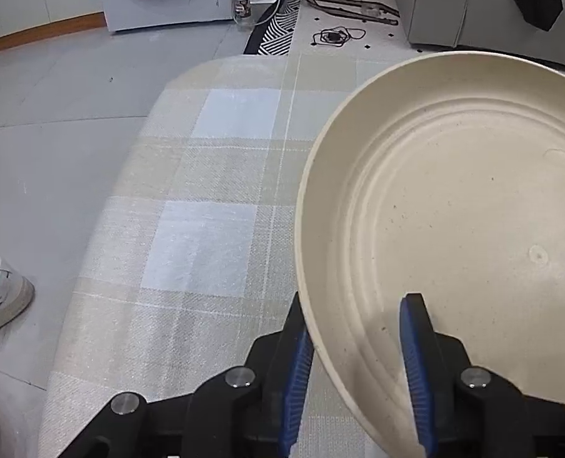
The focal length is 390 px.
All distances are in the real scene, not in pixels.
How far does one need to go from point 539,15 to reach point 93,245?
5.240ft

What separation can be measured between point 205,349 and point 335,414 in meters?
0.092

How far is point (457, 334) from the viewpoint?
0.380 ft

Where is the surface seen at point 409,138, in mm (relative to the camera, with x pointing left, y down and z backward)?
(-51, -37, -147)

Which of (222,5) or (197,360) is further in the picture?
(222,5)

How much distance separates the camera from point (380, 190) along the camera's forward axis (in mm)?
139

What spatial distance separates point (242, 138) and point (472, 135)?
0.246 metres

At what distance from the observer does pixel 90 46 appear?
1743 mm

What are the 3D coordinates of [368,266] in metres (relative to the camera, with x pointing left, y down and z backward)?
(-0.029, 0.013, -0.128)

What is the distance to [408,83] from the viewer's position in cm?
14.3

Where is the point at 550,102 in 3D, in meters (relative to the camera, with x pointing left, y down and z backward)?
(-0.124, -0.060, -0.140)

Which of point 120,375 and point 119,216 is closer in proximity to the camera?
point 120,375

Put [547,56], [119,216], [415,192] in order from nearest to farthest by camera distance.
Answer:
[415,192] < [119,216] < [547,56]

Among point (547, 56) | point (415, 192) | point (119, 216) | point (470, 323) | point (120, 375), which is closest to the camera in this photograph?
point (470, 323)

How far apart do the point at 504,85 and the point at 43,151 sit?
5.139 feet

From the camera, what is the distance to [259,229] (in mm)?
294

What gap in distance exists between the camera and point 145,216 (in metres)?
0.308

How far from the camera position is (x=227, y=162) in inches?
13.35

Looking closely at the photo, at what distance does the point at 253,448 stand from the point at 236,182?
272 mm

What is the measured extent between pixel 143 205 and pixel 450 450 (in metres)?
0.304

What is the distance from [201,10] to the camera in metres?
1.592

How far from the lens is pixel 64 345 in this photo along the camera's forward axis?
0.243 metres

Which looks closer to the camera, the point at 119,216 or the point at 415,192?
the point at 415,192
